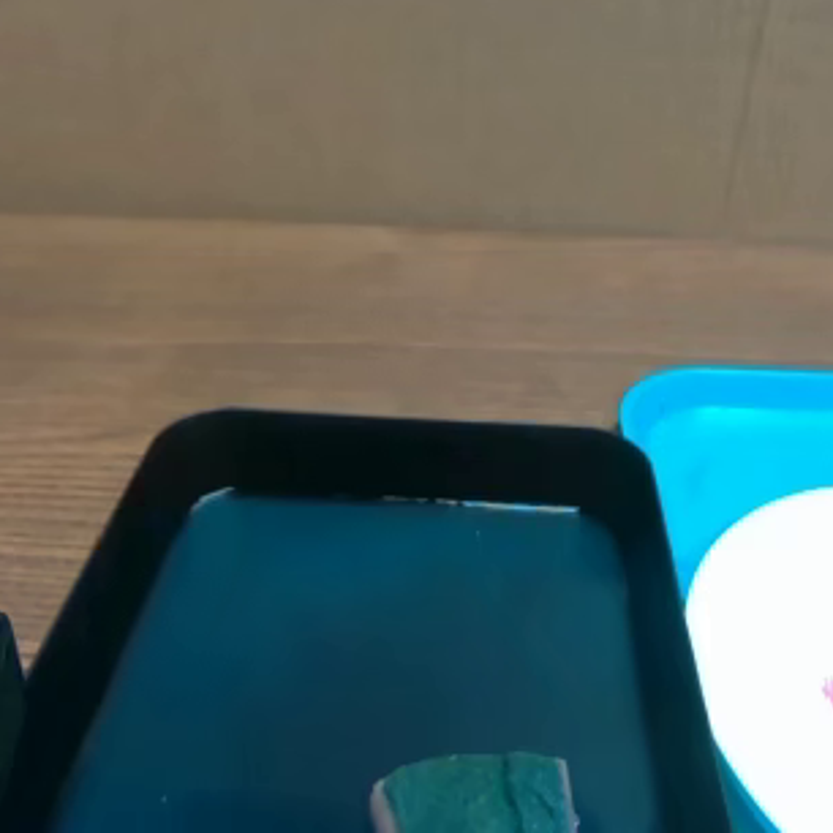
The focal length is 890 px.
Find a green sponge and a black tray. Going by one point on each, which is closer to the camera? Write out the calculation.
Green sponge: pixel (464, 793), depth ≈ 22.6 cm
Black tray: pixel (374, 597), depth ≈ 32.1 cm
Compare the depths: 22.6 < 32.1
Answer: green sponge
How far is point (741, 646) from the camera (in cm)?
29.2
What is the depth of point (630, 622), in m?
0.313
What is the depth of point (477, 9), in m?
0.554
